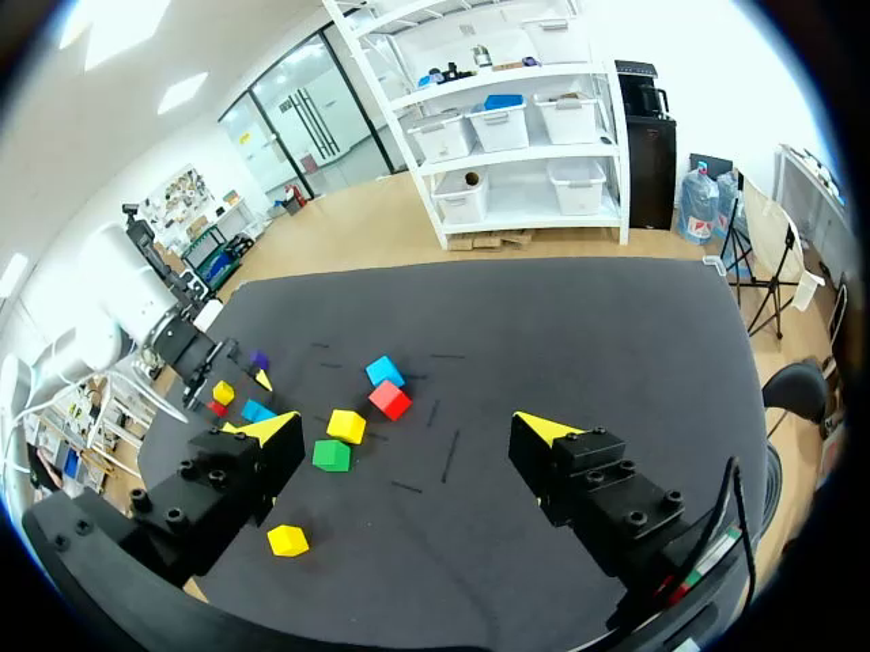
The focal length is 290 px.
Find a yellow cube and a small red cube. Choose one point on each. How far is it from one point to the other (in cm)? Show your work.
Yellow cube: pixel (345, 427), depth ≈ 29.5 cm
Small red cube: pixel (388, 397), depth ≈ 30.2 cm
Difference across the image ≈ 5.9 cm
Depth difference = 30.2 - 29.5 = 0.7 cm
Straight-line distance = √(difference across the image² + depth difference²) = √(5.9² + 0.7²) = 5.9 cm
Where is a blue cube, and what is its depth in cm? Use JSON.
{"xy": [382, 370], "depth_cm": 33.1}
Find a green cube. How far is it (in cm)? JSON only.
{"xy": [331, 454], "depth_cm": 27.6}
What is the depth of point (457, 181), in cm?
152.2
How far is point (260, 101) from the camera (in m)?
2.77
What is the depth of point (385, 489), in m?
0.26
